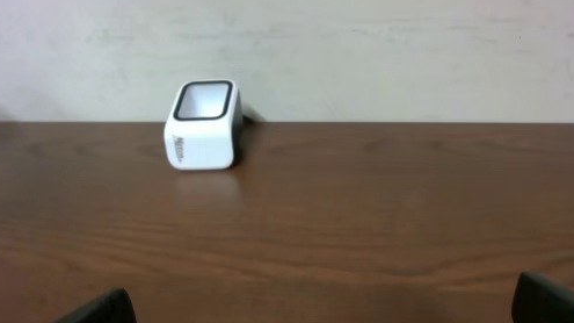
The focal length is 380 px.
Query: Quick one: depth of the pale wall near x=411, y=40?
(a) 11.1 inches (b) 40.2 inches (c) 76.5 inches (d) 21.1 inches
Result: (d)
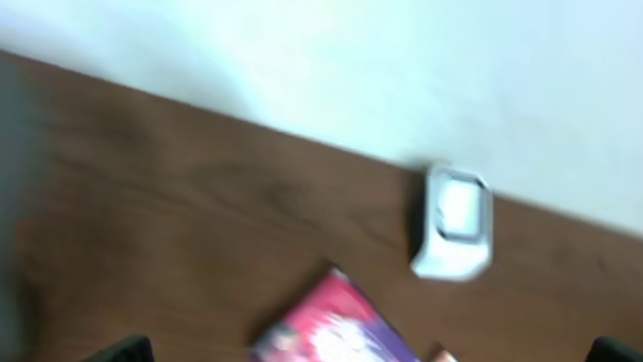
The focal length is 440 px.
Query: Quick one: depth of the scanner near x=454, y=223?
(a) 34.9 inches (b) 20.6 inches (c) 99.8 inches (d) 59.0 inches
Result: (b)
